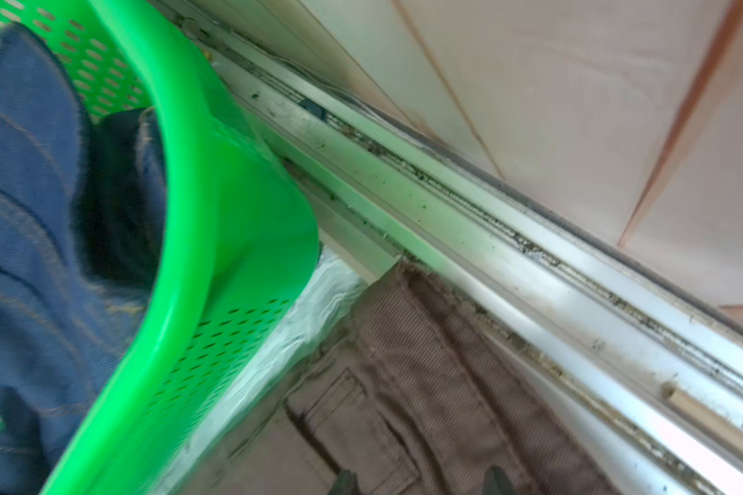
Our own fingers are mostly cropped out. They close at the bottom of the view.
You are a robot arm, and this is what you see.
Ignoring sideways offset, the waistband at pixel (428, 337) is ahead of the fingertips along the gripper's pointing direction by 3 in.
